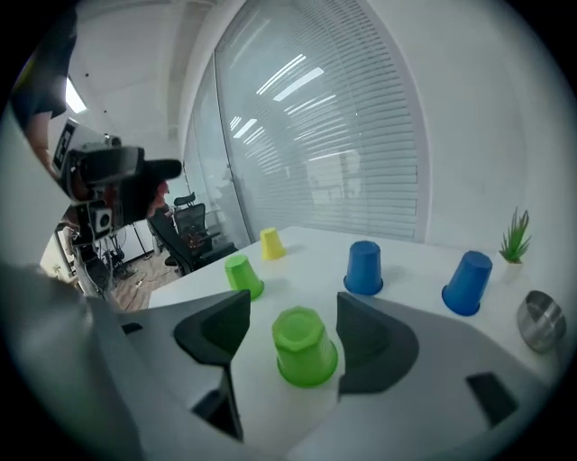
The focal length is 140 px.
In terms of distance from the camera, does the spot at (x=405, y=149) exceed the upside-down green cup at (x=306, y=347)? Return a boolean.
true
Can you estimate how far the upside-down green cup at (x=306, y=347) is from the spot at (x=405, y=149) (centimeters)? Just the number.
45.0
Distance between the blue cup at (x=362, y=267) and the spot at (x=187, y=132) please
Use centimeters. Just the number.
314.6
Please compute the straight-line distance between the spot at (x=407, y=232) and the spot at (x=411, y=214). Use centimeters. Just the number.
5.7
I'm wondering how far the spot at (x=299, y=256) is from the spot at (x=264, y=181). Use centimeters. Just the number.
51.4
